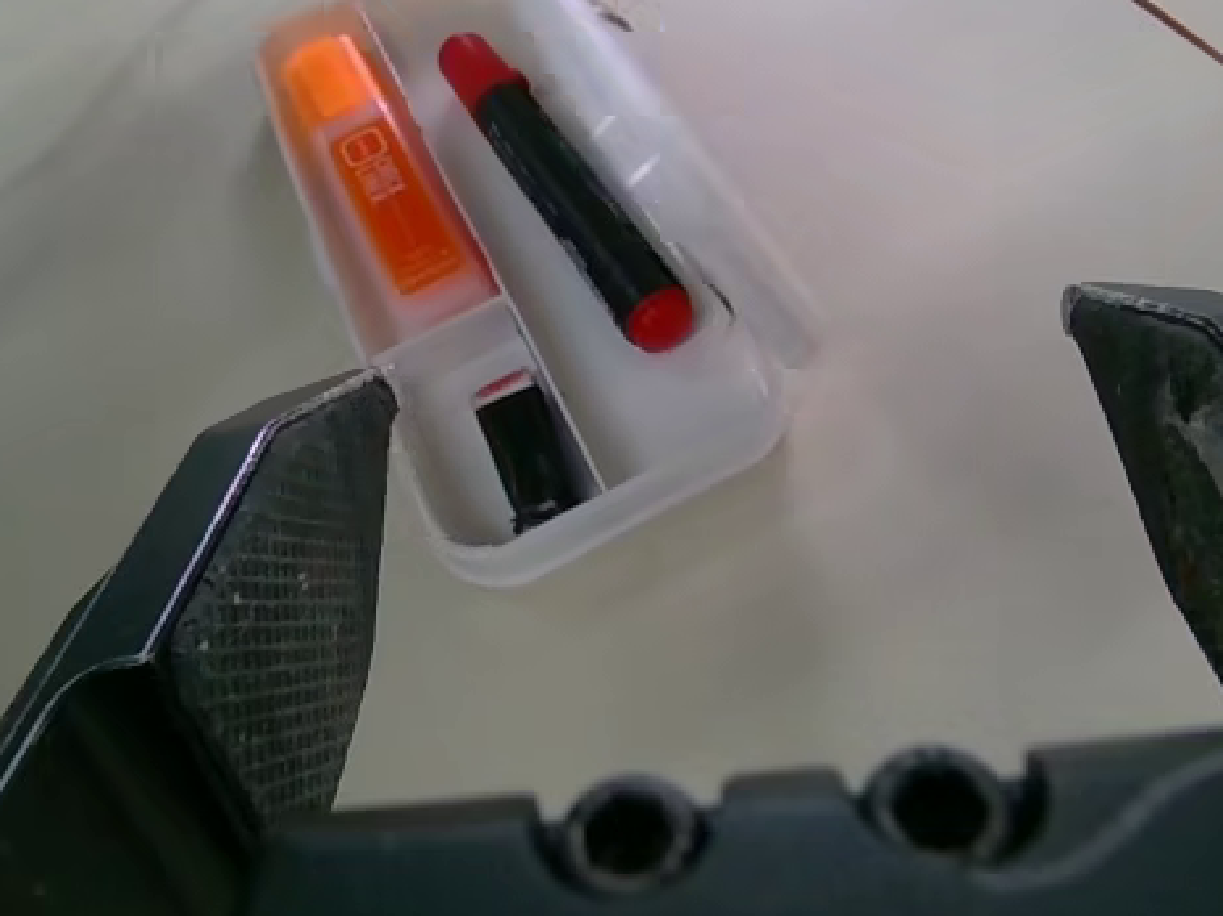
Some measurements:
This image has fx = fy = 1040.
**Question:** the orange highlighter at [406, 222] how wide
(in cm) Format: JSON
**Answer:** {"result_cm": 2.6}

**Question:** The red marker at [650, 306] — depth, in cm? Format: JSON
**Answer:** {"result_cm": 23.8}

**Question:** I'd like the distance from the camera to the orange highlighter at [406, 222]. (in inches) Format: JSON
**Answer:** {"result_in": 10.5}

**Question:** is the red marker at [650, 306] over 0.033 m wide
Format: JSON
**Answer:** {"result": false}

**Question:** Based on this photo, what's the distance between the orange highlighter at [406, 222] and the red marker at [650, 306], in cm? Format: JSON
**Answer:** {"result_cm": 7.3}

